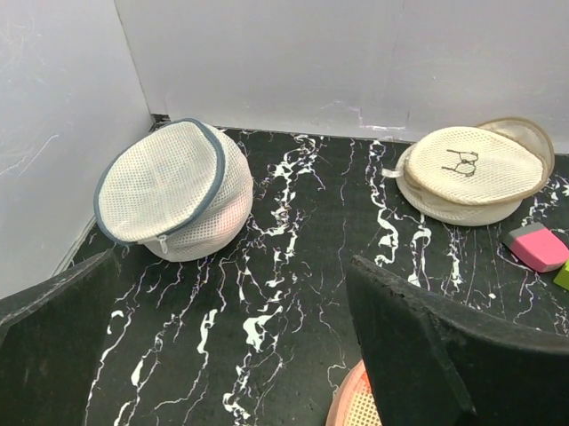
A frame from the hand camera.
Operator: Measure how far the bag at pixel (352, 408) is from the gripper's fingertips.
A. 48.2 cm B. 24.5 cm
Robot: B.
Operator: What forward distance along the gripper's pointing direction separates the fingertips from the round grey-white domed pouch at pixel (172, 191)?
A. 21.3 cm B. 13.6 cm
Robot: A.
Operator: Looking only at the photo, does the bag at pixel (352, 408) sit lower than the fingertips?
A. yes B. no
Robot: A.
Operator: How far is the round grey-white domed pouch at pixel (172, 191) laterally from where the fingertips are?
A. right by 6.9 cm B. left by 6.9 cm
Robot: B.
